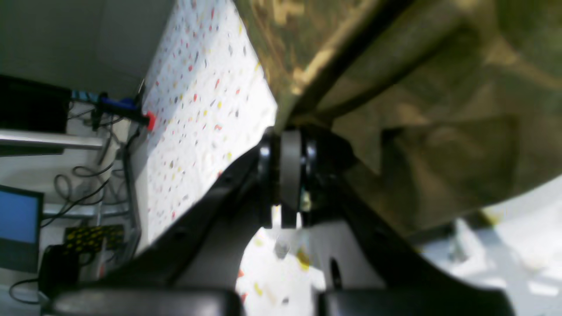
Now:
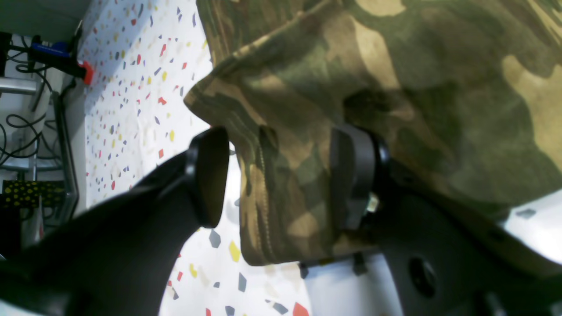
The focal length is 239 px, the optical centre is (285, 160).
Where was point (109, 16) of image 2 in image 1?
[168, 70]
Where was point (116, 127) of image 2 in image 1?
[175, 161]
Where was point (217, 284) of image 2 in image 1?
[285, 302]
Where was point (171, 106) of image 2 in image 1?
[226, 130]
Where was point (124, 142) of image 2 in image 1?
[183, 172]
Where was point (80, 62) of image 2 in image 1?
[144, 113]
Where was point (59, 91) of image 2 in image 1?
[125, 141]
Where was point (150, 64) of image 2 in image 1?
[206, 98]
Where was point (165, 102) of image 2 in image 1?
[221, 128]
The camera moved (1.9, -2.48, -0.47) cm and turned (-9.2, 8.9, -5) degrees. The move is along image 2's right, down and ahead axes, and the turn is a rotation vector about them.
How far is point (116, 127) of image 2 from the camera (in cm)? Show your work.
In image 1: (175, 161)
Lens distortion: small
Without the rotation = (175, 161) rotated by (9.2, -8.9, 5) degrees = (126, 108)
Disparity in y = 108 - 127 = -19 px
Pixels from centre = 108 - 160 = -52 px
Depth = (focal length * move down - pixels from centre * move ahead) / disparity = (239 * (-2.48) - (-52) * (-0.47)) / (-19) = (-592.72 - 24.44) / (-19) = -617.16 / (-19) = 32.5 cm
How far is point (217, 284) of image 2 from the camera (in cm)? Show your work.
In image 1: (285, 302)
Lens distortion: small
Without the rotation = (285, 302) rotated by (9.2, -8.9, 5) degrees = (239, 254)
Disparity in y = 254 - 284 = -30 px
Pixels from centre = 254 - 160 = 94 px
Depth = (focal length * move down - pixels from centre * move ahead) / disparity = (239 * (-2.48) - 94 * (-0.47)) / (-30) = (-592.72 - (-44.18)) / (-30) = -548.54 / (-30) = 18.3 cm
